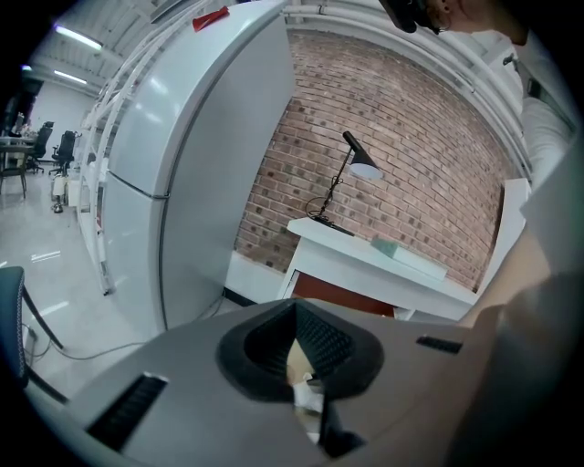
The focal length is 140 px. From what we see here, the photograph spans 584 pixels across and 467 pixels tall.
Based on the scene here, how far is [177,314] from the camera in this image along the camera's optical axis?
441mm

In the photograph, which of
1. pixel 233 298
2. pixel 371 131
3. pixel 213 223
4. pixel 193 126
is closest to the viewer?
pixel 193 126

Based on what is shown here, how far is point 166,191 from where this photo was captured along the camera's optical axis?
0.273 metres

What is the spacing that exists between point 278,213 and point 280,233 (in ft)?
0.369

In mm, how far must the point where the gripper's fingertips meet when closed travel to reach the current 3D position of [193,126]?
438

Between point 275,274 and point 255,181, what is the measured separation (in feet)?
1.909

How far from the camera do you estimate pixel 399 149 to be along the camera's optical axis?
63.1 centimetres

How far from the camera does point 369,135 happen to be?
0.650 metres

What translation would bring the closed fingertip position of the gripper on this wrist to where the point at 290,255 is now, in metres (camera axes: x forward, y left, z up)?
(0.702, 0.013, -0.092)

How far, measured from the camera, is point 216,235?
57.9 cm

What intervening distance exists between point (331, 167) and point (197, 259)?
80.5 centimetres

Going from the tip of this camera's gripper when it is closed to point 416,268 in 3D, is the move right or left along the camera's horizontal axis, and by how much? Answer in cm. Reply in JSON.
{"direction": "right", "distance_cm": 27.2}

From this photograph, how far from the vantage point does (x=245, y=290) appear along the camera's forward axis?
2.828ft

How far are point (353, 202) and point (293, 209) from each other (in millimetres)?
342

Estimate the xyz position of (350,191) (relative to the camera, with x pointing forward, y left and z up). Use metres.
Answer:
(0.715, -0.331, 0.226)

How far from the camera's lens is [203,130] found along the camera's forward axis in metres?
0.292

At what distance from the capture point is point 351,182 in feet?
2.323

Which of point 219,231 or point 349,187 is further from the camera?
point 349,187

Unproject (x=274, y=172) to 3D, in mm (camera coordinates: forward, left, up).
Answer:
(760, 100, 343)

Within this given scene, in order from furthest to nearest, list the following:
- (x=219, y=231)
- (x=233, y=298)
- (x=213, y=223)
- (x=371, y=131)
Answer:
(x=233, y=298)
(x=371, y=131)
(x=219, y=231)
(x=213, y=223)

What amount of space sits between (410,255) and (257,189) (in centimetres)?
77.4

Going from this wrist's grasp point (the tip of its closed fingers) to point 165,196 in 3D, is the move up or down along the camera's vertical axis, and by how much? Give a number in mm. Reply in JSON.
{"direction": "up", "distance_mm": 143}

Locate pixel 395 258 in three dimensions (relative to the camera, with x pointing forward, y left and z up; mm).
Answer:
(259, -230, -60)

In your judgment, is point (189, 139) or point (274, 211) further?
point (274, 211)

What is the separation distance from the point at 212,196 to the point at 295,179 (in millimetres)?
460

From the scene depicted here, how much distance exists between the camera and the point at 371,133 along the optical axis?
0.645 meters

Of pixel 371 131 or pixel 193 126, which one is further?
pixel 371 131
